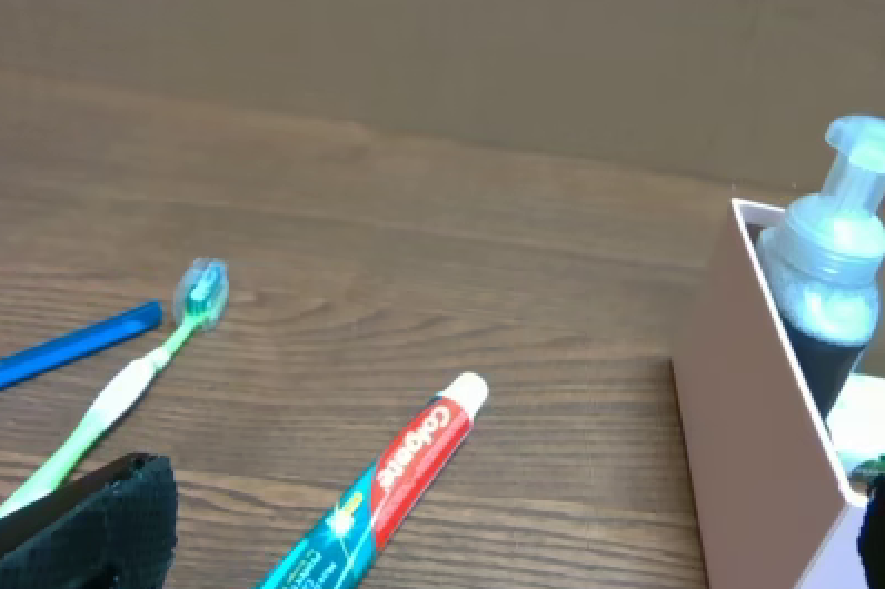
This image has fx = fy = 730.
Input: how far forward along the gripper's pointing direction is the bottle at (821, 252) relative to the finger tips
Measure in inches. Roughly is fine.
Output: around 7 inches
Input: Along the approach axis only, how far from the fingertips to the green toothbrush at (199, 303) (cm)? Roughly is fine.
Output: around 23 centimeters
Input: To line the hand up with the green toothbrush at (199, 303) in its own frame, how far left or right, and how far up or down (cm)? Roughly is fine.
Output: left: 15 centimeters, then down: 11 centimeters
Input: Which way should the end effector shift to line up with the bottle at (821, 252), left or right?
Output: right
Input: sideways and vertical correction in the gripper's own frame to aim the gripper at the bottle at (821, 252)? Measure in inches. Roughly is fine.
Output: right: 5 inches, then down: 2 inches
